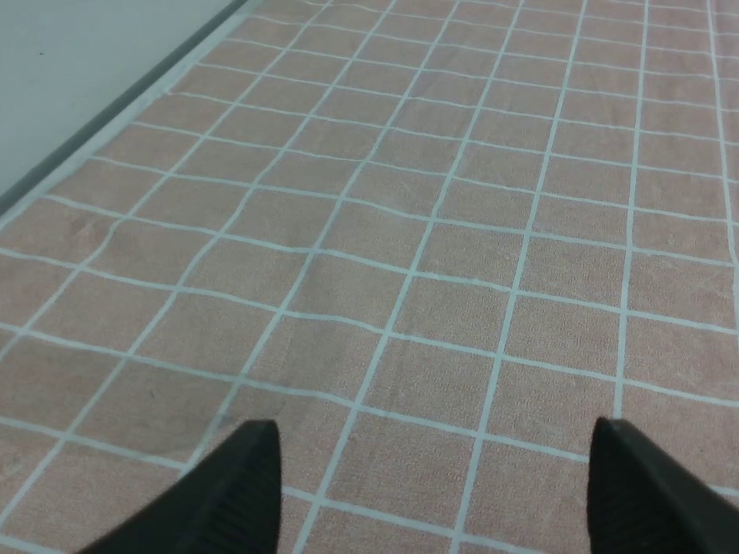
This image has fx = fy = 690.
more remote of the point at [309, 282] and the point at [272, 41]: The point at [272, 41].
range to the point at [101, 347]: 11.3 inches.
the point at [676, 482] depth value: 3.5 inches.
